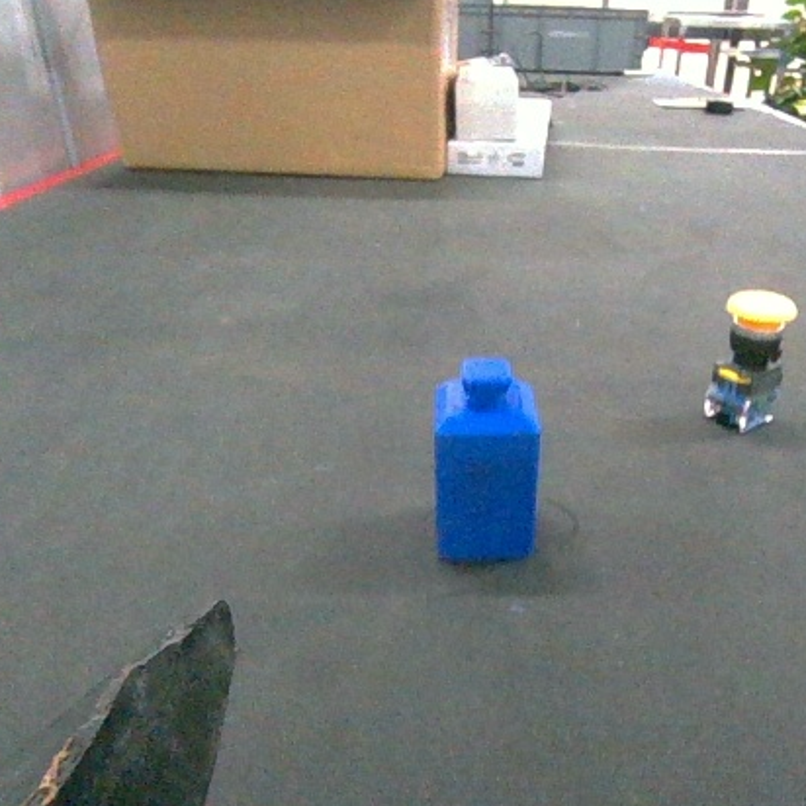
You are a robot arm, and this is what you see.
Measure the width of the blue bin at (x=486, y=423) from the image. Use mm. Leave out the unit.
46
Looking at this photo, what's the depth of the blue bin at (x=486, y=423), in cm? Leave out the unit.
35.0
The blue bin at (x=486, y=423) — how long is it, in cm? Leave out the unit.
9.6
